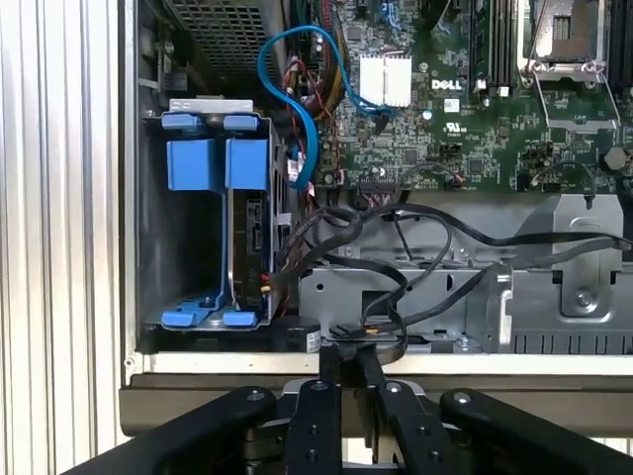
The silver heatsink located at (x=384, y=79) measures 43 millimeters across.
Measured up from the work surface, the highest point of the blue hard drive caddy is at 158 millimeters.
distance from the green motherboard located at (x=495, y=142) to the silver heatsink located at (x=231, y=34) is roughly 241 millimeters
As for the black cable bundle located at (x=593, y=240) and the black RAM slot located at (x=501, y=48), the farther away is the black RAM slot.
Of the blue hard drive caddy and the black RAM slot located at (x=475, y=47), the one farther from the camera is the black RAM slot.
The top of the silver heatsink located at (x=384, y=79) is 28 millimeters above the work surface.
